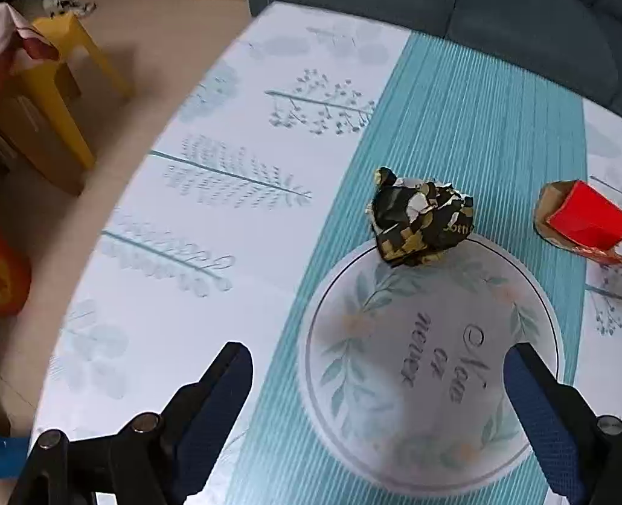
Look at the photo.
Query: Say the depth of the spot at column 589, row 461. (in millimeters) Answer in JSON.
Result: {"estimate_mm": 54}
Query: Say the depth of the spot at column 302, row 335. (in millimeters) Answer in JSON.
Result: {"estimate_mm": 246}
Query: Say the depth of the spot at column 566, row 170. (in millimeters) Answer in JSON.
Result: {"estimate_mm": 291}
